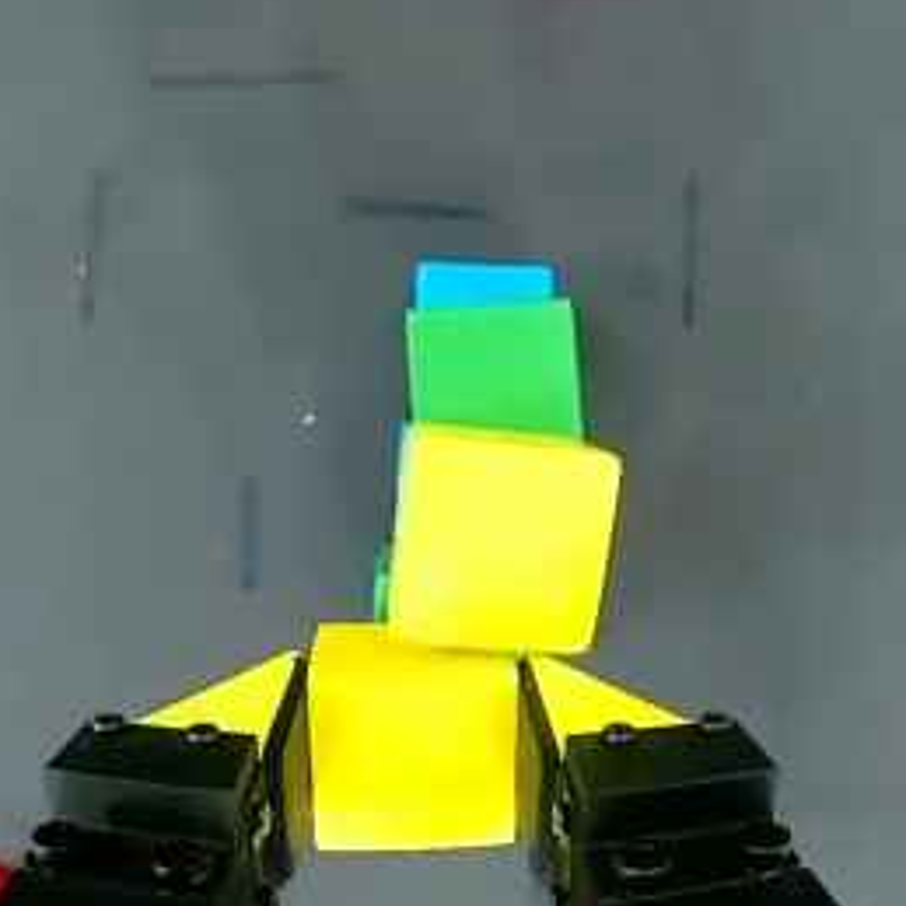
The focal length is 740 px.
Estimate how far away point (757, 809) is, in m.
0.064
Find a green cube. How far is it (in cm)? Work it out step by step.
Position in the image: (498, 369)
Opposite edges: (412, 379), (580, 369)
Apparent size = √((580 − 412)² + (379 − 369)²) = 168 px
True size ≈ 3.0 cm
Distance from the camera = focal length × true size / apparent size = 740 × 3.0 / 168 = 13.2 cm
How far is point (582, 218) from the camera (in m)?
0.191
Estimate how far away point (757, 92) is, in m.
0.193
